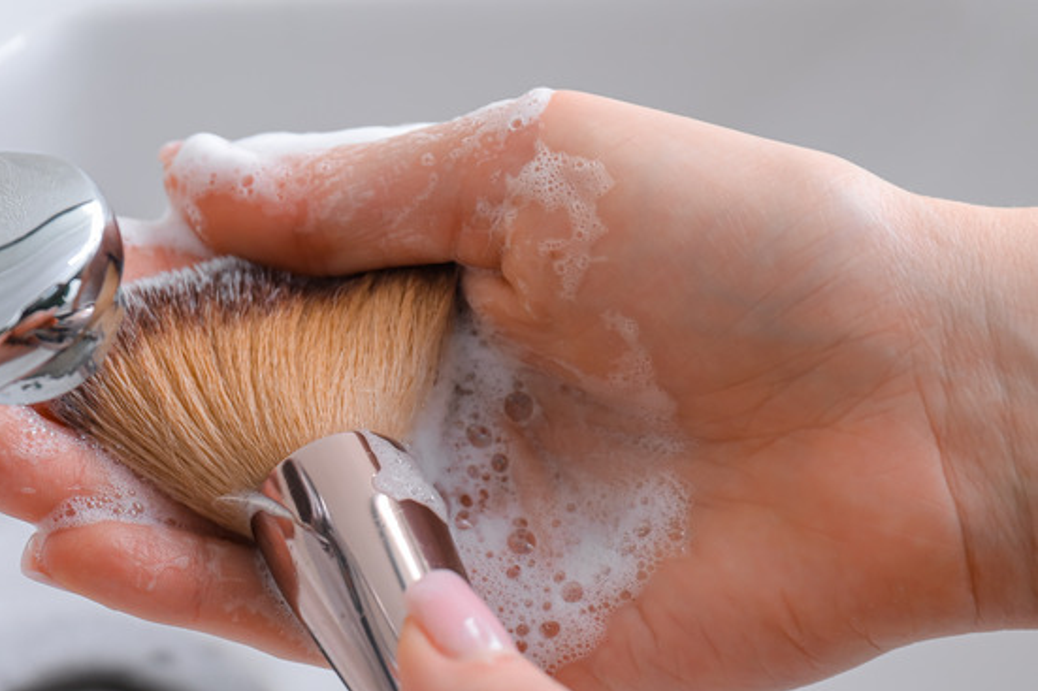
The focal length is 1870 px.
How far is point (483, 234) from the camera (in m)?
0.253
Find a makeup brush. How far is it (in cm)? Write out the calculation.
Location: (257, 371)
Opposite edges: (68, 424), (453, 311)
Size in the image = sqrt((453 - 68)^2 + (424 - 311)^2) = 401 px
True size ≈ 5.2 cm
Depth = focal length * true size / size in the image = 1870 * 5.2 / 401 = 24.2 cm
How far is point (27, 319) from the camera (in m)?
0.185
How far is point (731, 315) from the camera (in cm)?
24.2
